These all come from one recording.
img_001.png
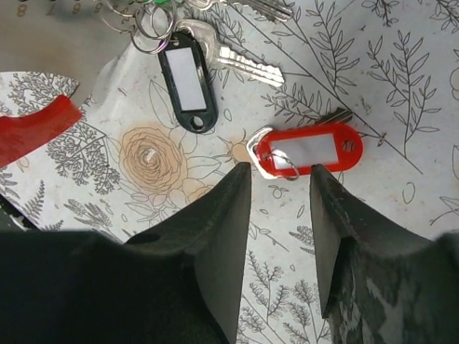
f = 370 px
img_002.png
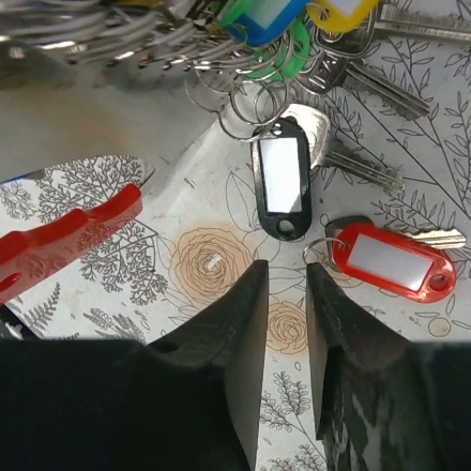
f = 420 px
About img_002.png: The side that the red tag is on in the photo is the right.
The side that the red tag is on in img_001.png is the right.
